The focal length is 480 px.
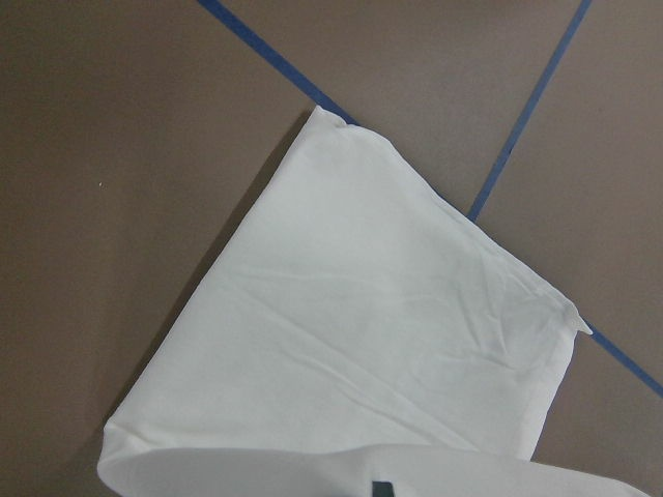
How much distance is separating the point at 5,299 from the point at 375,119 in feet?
0.91

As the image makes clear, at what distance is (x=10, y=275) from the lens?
0.28 meters

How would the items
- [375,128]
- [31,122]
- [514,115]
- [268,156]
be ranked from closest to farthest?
1. [31,122]
2. [268,156]
3. [375,128]
4. [514,115]

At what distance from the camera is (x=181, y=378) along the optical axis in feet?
1.05

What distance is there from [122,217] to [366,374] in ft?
0.69

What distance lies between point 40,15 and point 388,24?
0.24m

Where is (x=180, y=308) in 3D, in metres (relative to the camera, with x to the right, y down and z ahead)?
(-0.101, 0.038, 0.322)

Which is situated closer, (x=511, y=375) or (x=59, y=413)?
(x=59, y=413)

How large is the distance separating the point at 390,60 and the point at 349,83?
0.135 feet

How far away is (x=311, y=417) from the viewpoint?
0.35 meters

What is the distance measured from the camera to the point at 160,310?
0.32 m

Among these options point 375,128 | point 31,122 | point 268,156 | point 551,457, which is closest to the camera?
point 31,122

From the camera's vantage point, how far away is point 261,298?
34.0 centimetres

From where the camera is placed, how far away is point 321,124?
1.168 feet

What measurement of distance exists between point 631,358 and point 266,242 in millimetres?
410

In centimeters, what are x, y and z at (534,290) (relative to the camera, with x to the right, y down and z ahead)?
(18.4, 3.6, 43.9)

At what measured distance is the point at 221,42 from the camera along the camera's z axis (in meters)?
0.33

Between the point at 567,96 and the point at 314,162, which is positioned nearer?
the point at 314,162

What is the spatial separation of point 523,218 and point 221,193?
0.894 ft

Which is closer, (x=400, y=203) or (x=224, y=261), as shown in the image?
(x=224, y=261)

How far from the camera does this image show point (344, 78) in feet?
1.20

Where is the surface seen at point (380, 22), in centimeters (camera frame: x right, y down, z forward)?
(3.8, -18.0, 37.8)

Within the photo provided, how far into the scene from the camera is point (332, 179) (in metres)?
0.36
